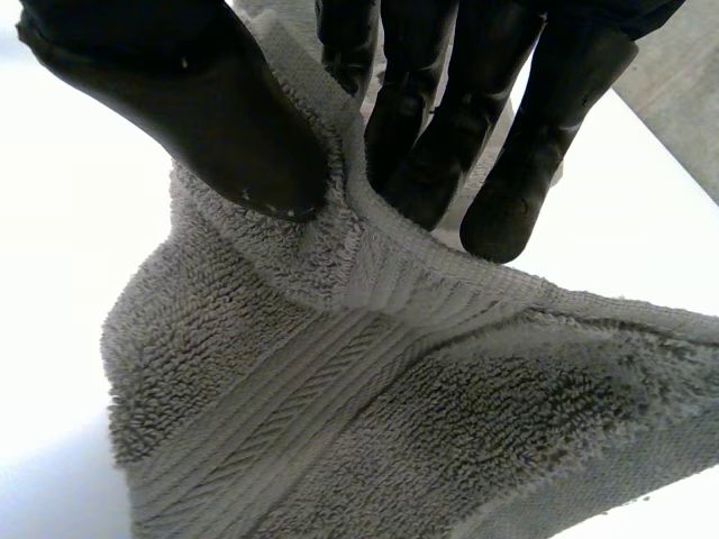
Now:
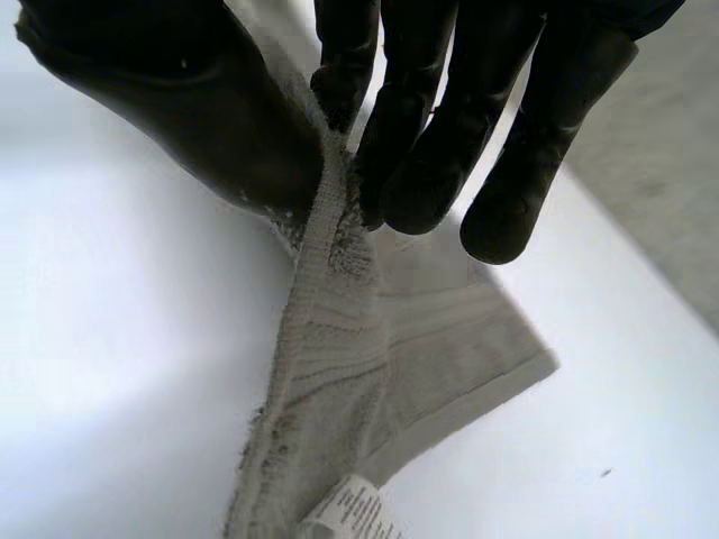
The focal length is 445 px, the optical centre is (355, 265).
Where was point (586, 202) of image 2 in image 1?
[705, 202]
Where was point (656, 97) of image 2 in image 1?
out of view
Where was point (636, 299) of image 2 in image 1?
out of view
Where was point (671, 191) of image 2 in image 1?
out of view
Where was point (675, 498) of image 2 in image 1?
out of view
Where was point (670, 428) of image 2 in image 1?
out of view
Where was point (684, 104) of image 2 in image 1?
out of view
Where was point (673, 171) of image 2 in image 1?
out of view
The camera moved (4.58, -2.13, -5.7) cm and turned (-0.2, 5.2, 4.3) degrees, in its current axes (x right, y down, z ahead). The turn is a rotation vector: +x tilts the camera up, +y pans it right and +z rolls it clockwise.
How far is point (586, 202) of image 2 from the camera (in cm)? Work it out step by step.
In image 1: (705, 202)
Lens distortion: small
Corrected for the turn = (705, 202) rotated by (0.2, -5.2, -4.3) degrees = (639, 181)
Parallax in x = 639 - 586 = 53 px
Pixels from centre = 639 - 355 = 284 px
Depth = (focal length × move right - pixels from centre × move ahead) / parallax = (445 × 4.58 - 284 × (-5.7)) / 53 = (2038.1 - (-1618.8)) / 53 = 3656.9 / 53 = 69.0 cm
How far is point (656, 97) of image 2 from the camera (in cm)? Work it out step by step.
In image 1: out of view, so can't triangulate
Depth by eye ≈ 60.8 cm
